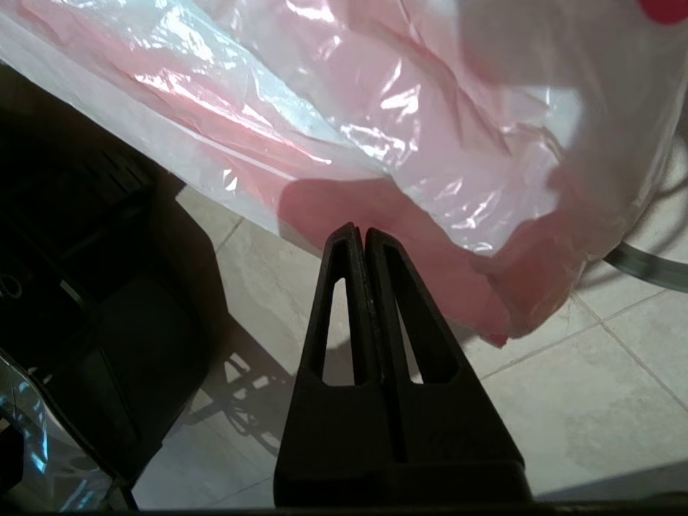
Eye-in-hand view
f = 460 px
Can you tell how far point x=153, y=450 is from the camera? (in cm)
47.9 centimeters
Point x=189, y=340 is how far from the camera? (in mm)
576 millimeters
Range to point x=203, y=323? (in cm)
63.7 centimeters
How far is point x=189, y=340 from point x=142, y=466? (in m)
0.156 meters
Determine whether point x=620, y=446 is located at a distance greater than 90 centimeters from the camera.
Nope
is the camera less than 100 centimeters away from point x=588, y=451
Yep
